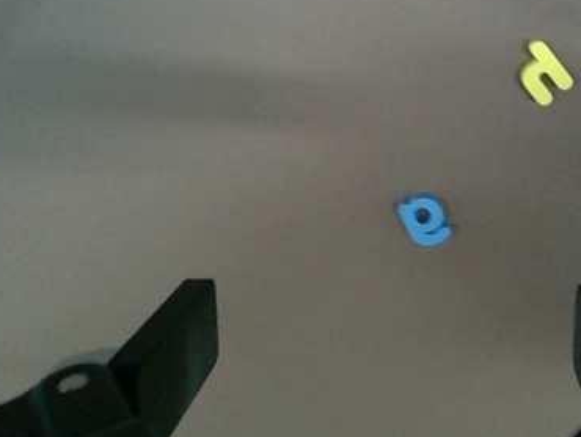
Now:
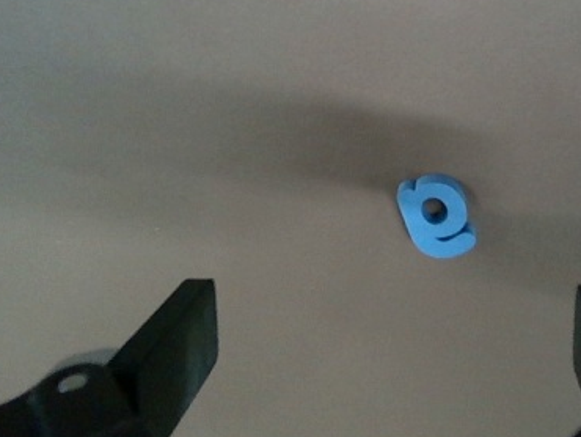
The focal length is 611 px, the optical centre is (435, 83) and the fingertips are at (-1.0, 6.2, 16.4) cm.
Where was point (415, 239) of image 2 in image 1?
[411, 235]
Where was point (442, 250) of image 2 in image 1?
[429, 240]
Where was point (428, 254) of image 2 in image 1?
[420, 243]
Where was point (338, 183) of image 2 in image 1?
[359, 205]
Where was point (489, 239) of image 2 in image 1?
[459, 230]
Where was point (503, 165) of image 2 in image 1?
[462, 182]
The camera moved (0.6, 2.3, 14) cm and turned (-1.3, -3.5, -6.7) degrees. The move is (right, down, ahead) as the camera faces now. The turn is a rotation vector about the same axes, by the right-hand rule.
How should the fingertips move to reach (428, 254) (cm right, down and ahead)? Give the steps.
Same point in image 1: (420, 243)
Lens distortion: small
With the camera's turn undone = (420, 243) rotated by (1.3, 3.5, 6.7) degrees = (440, 228)
Parallax in y = 228 − 254 = -26 px
Pixels from centre = 228 − 83 = 145 px
Depth = (focal length × move down − pixels from centre × move ahead) / parallax = (611 × 2.3 − 145 × 14) / (-26) = (1405.3 − 2030) / (-26) = -624.7 / (-26) = 24.0 cm
Right of the camera = (x − centre x) × depth / focal length = (428 − 435) × 24.0 / 611 = -0.3 cm
Down from the camera = (y − centre y) × depth / focal length = (254 − 83) × 24.0 / 611 = 6.7 cm
From the fingertips = (right, down, depth) − fingertips = (-0.3, 6.7, 24.0) − (-1.0, 6.2, 16.4) = (0.7, 0.5, 7.6) cm
Between the fingers? no
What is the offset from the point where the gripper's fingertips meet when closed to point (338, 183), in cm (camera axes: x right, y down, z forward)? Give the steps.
Same point in image 1: (359, 205)
Lens distortion: small
With the camera's turn undone = (359, 205) rotated by (1.3, 3.5, 6.7) degrees = (384, 183)
Parallax in x = 384 − 338 = 46 px
Pixels from centre = 384 − 435 = -51 px
Depth = (focal length × move right − pixels from centre × move ahead) / parallax = (611 × 0.6 − (-51) × 14) / 46 = (366.6 − (-714)) / 46 = 1080.6 / 46 = 23.5 cm
Right of the camera = (x − centre x) × depth / focal length = (338 − 435) × 23.5 / 611 = -3.7 cm
Down from the camera = (y − centre y) × depth / focal length = (183 − 83) × 23.5 / 611 = 3.8 cm
From the fingertips = (right, down, depth) − fingertips = (-3.7, 3.8, 23.5) − (-1.0, 6.2, 16.4) = (-2.7, -2.4, 7.1) cm
Between the fingers? no
